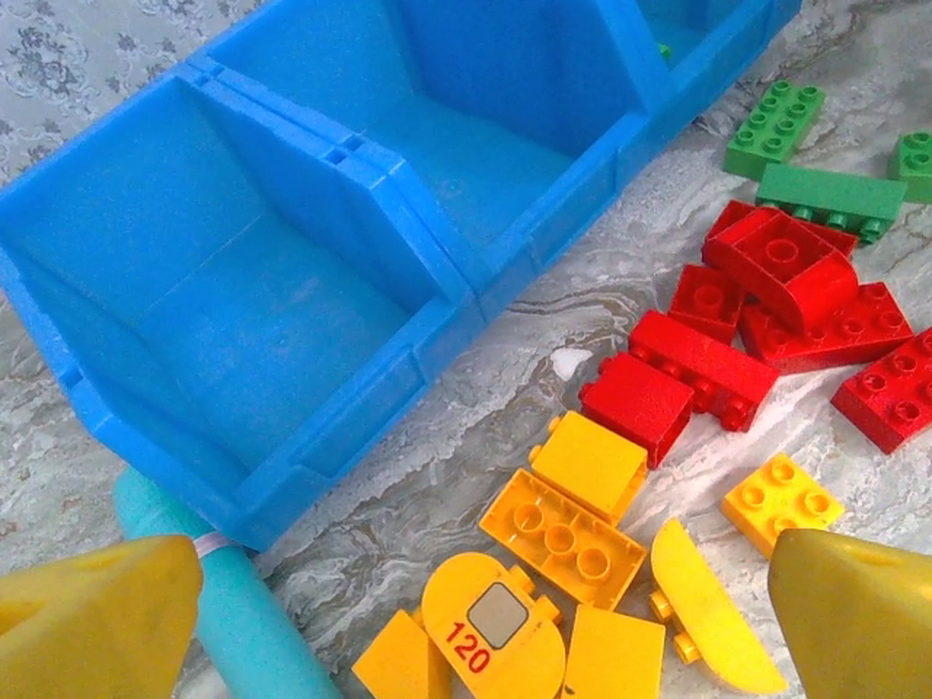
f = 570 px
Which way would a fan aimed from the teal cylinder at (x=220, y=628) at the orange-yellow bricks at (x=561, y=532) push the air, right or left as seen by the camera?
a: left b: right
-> b: right
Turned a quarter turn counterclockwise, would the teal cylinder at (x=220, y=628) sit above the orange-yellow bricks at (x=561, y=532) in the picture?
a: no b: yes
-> a: no
